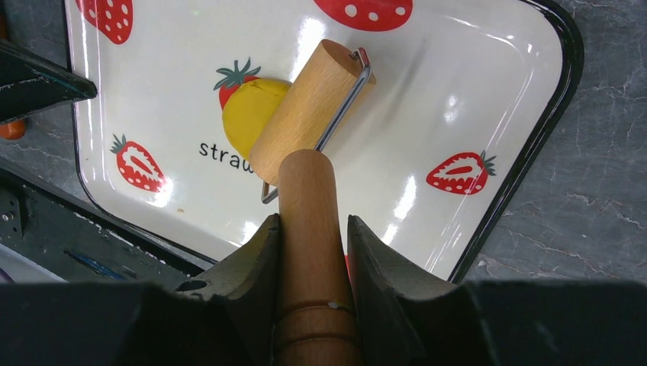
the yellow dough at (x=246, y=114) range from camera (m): 0.248
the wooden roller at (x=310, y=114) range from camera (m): 0.187
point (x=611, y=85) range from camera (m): 0.185
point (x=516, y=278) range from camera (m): 0.244
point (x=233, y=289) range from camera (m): 0.070
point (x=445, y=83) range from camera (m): 0.206
